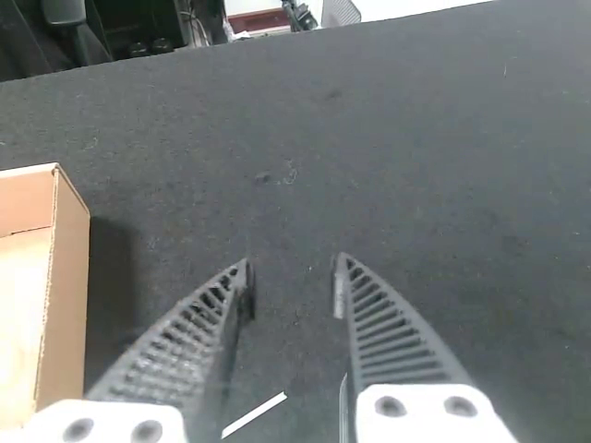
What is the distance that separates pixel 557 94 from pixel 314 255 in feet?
0.782

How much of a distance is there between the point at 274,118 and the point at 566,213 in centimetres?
21.1

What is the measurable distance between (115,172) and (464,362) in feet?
0.844

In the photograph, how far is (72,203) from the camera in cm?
25.2

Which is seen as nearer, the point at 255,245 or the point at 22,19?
the point at 255,245

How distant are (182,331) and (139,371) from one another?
0.044ft

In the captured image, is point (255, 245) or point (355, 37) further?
point (355, 37)

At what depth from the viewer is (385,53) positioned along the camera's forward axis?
14.63 inches

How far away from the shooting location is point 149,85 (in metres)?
0.364

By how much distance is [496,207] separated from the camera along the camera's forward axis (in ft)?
0.884

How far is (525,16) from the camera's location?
39.4 centimetres

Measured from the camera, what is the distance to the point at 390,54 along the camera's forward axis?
0.369 metres

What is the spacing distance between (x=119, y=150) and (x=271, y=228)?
0.456ft

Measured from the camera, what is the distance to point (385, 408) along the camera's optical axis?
0.254 ft

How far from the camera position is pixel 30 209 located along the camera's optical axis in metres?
0.266

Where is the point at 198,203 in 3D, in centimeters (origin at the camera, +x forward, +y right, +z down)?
(28.5, -6.3, -1.0)

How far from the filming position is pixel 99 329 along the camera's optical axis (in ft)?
0.772

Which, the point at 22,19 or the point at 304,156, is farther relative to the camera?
the point at 22,19

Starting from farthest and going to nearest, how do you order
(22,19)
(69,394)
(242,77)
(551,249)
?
(22,19), (242,77), (551,249), (69,394)

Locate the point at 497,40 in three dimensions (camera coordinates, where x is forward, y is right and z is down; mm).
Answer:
(373, 184, -157)

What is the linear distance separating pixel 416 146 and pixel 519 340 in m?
0.145

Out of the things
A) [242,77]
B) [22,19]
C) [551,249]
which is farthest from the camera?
[22,19]

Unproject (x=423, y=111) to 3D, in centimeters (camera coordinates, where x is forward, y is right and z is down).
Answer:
(32.5, 10.3, -8.2)
